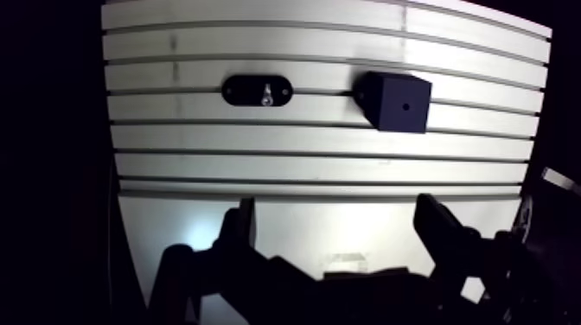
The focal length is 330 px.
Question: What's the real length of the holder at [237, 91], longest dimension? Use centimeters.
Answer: 10.7 centimeters

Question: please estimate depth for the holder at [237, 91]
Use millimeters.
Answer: 471 millimeters

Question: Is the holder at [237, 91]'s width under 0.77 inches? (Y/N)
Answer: N

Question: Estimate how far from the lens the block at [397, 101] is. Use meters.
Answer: 0.425 meters

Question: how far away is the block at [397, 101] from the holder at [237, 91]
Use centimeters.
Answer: 22.6 centimeters

